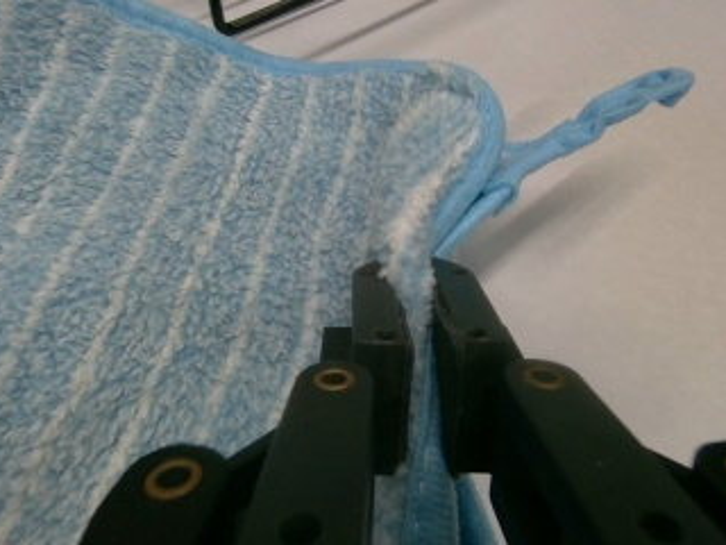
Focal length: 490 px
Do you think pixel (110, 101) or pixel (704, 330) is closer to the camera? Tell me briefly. Comparing how far pixel (110, 101) and pixel (704, 330) are from the camera, the nearer is pixel (110, 101).
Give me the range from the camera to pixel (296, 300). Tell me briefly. Seen from the camera, pixel (296, 300) lies at a depth of 10.2 centimeters.
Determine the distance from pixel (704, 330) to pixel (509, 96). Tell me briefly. Straight-line distance, pixel (704, 330) to pixel (509, 96): 10.3 centimeters.
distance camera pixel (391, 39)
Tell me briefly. The range from the camera to pixel (391, 39) is 19.2 centimeters.
